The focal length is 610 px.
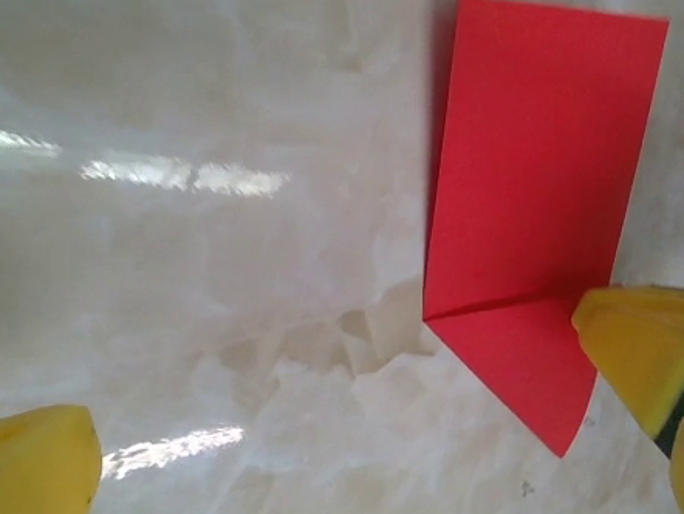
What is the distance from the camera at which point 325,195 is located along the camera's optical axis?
155 millimetres

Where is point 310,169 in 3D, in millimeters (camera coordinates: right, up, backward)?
(-8, 22, -150)

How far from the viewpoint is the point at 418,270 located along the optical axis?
185mm

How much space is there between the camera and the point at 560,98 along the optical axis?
187 millimetres

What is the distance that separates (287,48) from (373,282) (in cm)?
6.9

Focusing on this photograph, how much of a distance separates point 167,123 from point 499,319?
132mm

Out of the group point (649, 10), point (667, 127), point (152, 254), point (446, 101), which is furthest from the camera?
point (667, 127)

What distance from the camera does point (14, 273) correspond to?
0.370 ft

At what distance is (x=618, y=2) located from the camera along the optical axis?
0.23 metres

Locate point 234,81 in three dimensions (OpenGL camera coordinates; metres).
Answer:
(-0.023, 0.038, -0.131)

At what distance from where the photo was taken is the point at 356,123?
0.512 ft

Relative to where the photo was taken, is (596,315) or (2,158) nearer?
(2,158)

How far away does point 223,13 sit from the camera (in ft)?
0.41

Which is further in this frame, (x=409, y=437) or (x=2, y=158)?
(x=409, y=437)

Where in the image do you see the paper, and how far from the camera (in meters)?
(539, 150), 0.192 meters

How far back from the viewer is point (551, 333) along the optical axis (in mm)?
221

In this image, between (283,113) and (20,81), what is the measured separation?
5.5 cm
